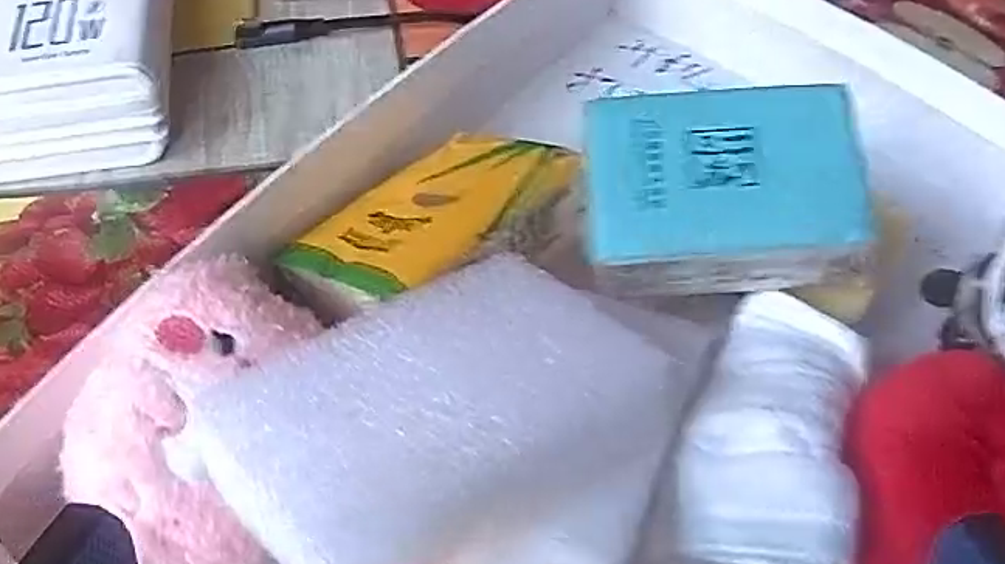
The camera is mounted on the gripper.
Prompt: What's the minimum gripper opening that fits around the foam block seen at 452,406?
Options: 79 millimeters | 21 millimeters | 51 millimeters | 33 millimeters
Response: 51 millimeters

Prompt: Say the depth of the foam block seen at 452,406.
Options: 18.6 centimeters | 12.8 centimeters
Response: 18.6 centimeters

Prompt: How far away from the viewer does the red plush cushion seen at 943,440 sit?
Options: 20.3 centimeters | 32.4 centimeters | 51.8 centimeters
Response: 20.3 centimeters

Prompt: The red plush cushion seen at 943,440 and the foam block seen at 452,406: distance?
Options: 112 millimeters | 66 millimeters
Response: 112 millimeters

